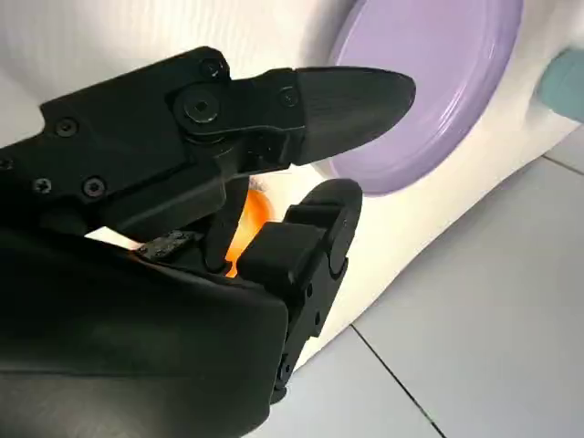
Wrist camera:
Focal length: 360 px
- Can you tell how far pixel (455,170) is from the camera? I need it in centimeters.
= 40.8
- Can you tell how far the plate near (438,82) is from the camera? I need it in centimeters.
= 29.2
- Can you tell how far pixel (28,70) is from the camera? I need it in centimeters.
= 15.7
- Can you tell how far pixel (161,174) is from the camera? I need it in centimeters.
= 6.7
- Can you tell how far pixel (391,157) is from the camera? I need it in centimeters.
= 31.0
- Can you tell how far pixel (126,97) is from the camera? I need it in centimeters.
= 6.8
